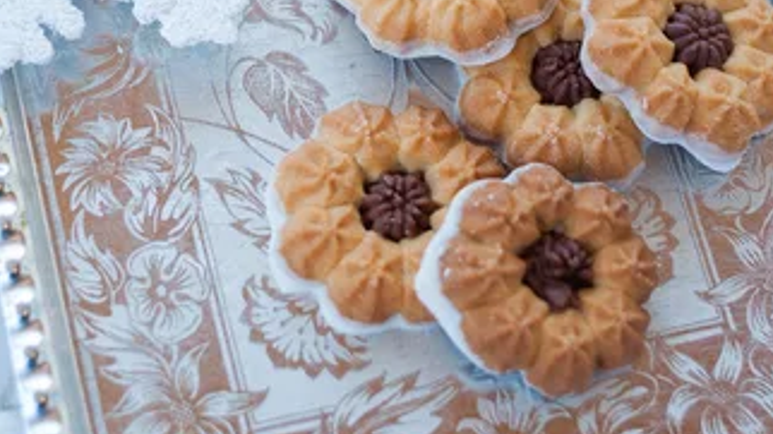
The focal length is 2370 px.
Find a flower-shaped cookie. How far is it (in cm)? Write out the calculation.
Pixel: (541, 279)
Opposite edges: (440, 228), (644, 329)
Size in the image = √((644 - 440)² + (329 - 228)²) = 228 px
True size ≈ 4.8 cm
Depth = focal length · true size / size in the image = 2370 · 4.8 / 228 = 49.9 cm
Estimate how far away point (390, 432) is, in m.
0.506
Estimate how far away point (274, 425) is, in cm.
50.7
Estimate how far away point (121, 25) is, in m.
0.544
